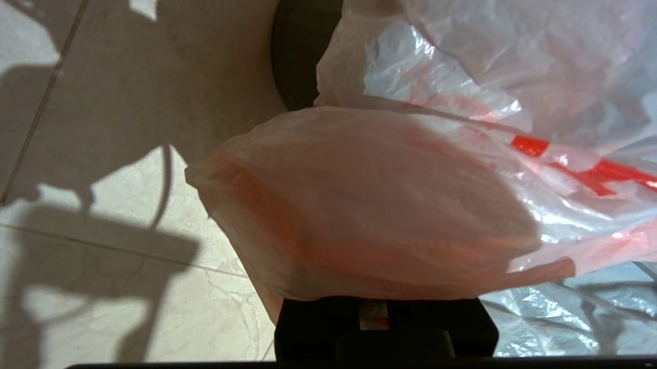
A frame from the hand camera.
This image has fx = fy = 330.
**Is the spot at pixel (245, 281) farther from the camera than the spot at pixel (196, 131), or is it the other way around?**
the spot at pixel (245, 281)

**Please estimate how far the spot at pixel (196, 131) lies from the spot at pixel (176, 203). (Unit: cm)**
7.2 cm

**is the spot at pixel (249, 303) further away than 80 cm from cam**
no

